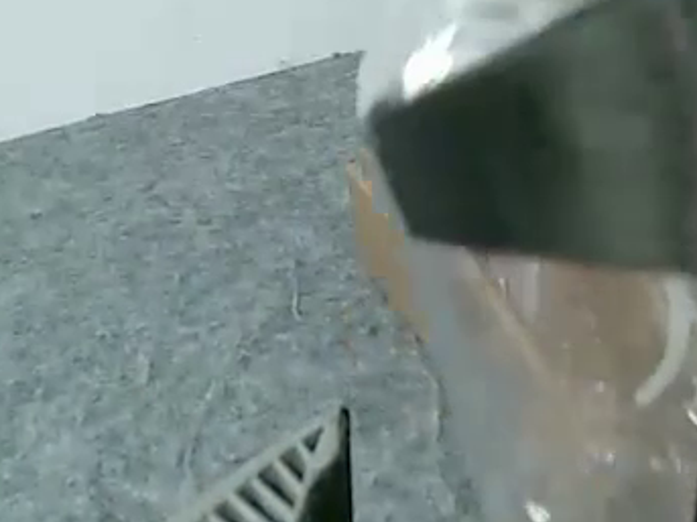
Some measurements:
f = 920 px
Input: Please tell me the depth of pixel 114,366 as seen from the camera. Report lengths in inches. Round it.
Output: 14 inches
Input: Please tell me the depth of pixel 61,175 as seen from the camera. Report lengths in inches. Round it.
Output: 18 inches
Input: Please tell me the depth of pixel 651,112 as seen from the camera. Report lengths in inches. Round it.
Output: 3 inches
Input: Please tell me the depth of pixel 96,208 as seen from the camera. Report lengths in inches. Round it.
Output: 17 inches
Input: Please tell me the depth of pixel 283,386 as seen from the camera. Report lengths in inches. Round it.
Output: 12 inches
Input: Please tell me the depth of pixel 318,380 as seen from the camera. Report lengths in inches. Round it.
Output: 12 inches
Input: In this picture, how far from the camera is pixel 269,269 (inches)? Round it.
Output: 15 inches
